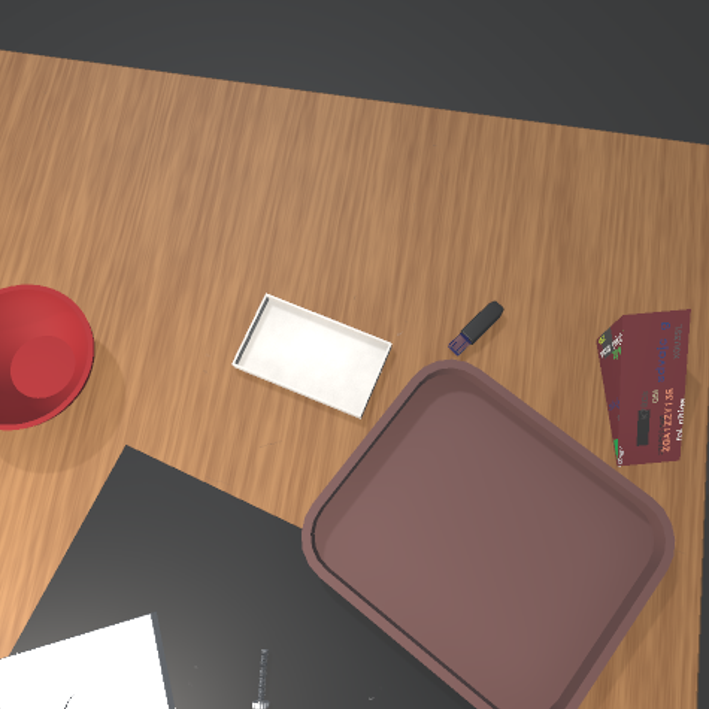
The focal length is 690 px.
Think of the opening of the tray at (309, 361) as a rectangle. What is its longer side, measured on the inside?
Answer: about 109 mm
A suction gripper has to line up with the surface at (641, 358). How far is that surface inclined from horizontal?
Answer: about 34°
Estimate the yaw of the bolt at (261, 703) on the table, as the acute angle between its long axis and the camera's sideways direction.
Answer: about 87°
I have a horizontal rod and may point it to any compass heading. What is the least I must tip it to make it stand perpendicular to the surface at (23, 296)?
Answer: about 26°
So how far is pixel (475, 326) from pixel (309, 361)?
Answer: about 138 mm
